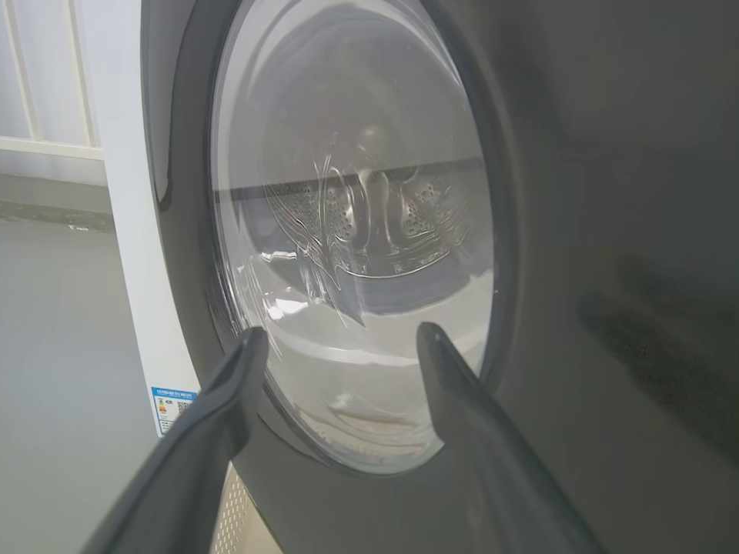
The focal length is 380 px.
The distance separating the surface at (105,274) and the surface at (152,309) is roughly 63.8cm.
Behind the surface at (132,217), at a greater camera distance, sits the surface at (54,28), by 55.5cm.
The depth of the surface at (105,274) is 95.1cm.
